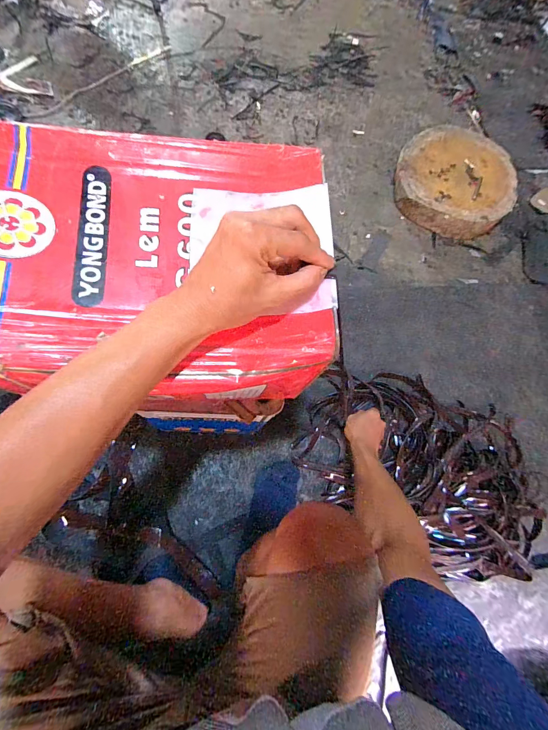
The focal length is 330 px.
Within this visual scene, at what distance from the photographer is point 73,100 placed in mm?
966

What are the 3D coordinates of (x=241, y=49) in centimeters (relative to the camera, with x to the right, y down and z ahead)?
(-11.6, -111.2, 115.1)

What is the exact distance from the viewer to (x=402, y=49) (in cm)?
124.2

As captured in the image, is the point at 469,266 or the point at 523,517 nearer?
the point at 523,517

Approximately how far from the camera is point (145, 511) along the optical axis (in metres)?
0.63

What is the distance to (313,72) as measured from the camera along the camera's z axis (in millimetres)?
1158

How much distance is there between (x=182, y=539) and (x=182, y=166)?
2.072 ft

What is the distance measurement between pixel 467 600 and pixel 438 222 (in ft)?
3.01

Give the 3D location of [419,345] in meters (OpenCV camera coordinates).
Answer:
(0.360, -0.047, 0.823)

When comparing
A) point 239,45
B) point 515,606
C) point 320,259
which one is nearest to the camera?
point 320,259

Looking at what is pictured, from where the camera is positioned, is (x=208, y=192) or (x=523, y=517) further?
(x=523, y=517)

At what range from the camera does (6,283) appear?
265 mm

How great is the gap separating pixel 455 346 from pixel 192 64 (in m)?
1.25

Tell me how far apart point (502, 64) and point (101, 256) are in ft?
5.73

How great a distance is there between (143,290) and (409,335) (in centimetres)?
70.2

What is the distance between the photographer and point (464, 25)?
1.30 meters

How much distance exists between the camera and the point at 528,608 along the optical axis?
64.4 cm

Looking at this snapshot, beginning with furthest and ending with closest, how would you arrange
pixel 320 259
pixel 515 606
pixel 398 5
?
pixel 398 5 > pixel 515 606 > pixel 320 259

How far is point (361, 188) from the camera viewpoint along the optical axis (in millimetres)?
1015

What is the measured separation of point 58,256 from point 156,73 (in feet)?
3.84

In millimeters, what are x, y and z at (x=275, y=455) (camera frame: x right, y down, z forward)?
(1, 202, 721)

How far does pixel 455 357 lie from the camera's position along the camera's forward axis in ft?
2.66
